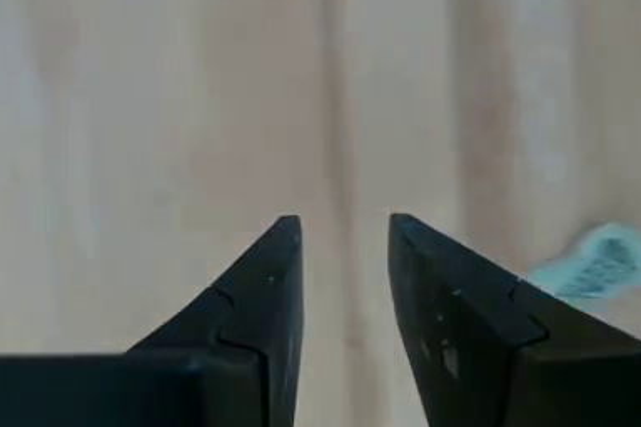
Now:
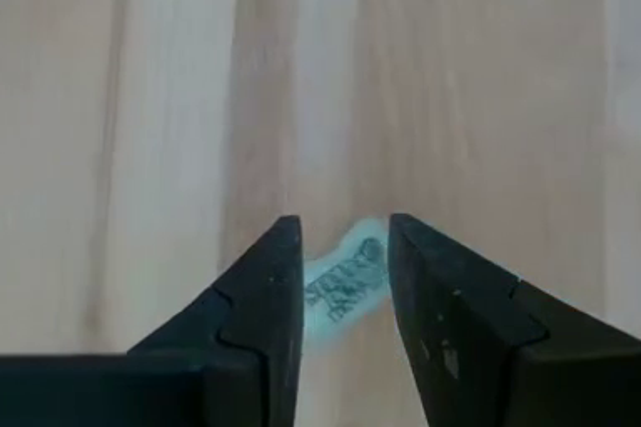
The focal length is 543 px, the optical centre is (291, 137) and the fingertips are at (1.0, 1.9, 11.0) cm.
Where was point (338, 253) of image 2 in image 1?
[578, 256]
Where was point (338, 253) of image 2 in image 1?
[578, 256]
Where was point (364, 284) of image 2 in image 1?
[611, 282]
